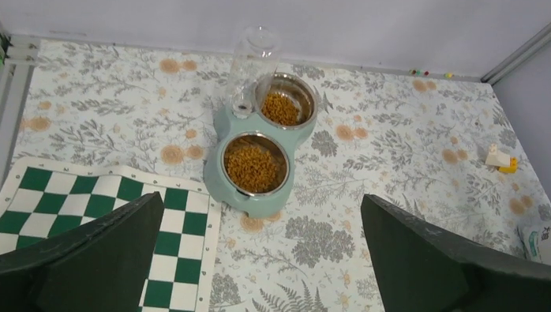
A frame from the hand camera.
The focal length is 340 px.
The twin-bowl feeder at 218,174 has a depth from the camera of 55.2 cm.
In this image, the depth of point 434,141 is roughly 79.8 cm.
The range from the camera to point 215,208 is 56.9 cm.
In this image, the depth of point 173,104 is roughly 64.5 cm.
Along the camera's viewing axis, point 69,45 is 64.1 cm out.
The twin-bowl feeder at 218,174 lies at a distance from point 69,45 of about 40.2 cm.
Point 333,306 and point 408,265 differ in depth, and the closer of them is point 408,265.
